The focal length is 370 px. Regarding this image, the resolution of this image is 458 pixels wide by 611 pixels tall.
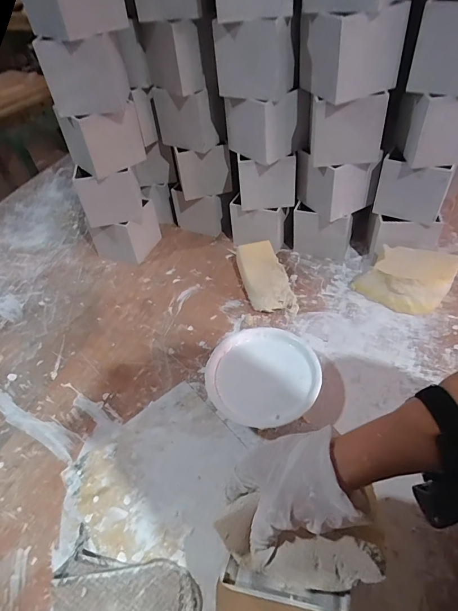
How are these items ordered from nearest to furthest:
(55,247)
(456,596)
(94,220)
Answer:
(456,596) < (94,220) < (55,247)

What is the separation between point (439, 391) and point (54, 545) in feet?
1.665

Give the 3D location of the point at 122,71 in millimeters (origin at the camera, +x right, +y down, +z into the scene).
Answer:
(-193, -426, 678)

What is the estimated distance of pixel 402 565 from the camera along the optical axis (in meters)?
0.438

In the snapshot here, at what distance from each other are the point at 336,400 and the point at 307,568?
299mm

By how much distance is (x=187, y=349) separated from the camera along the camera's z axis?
27.19 inches

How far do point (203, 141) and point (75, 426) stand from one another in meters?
0.584

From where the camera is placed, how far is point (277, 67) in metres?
0.608

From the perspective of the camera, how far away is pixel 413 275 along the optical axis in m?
0.644

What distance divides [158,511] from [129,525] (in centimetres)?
4.0

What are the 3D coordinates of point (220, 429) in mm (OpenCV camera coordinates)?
(-13, 191, 575)

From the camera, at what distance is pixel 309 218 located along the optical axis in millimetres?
763

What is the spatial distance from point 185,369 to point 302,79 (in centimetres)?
54.3

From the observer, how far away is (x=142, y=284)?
2.669ft

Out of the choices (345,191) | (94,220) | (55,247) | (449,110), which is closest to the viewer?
(449,110)

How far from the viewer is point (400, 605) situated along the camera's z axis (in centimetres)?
41.2

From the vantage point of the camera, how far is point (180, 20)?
0.659 m

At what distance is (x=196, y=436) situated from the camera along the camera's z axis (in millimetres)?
572

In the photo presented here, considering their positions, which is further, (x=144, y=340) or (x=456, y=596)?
(x=144, y=340)

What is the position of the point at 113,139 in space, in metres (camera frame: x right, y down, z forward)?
(-0.215, -0.310, 0.698)

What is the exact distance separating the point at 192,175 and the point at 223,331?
14.03 inches

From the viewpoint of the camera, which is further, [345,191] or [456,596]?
[345,191]

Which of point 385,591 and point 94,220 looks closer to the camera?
point 385,591
